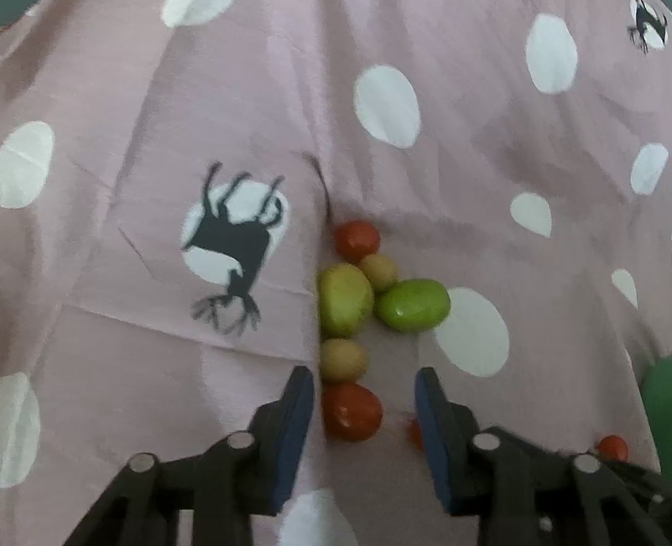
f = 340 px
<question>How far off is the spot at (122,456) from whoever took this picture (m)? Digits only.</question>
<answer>0.119</answer>
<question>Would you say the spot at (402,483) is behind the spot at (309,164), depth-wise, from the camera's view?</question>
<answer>no</answer>
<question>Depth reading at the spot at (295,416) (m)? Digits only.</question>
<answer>0.090</answer>
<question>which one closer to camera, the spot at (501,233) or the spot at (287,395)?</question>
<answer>spot at (287,395)</answer>
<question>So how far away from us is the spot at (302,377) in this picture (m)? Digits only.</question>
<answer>0.108</answer>
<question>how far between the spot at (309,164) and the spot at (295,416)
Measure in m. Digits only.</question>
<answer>0.162</answer>
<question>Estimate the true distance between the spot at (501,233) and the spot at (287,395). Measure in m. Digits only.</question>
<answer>0.227</answer>
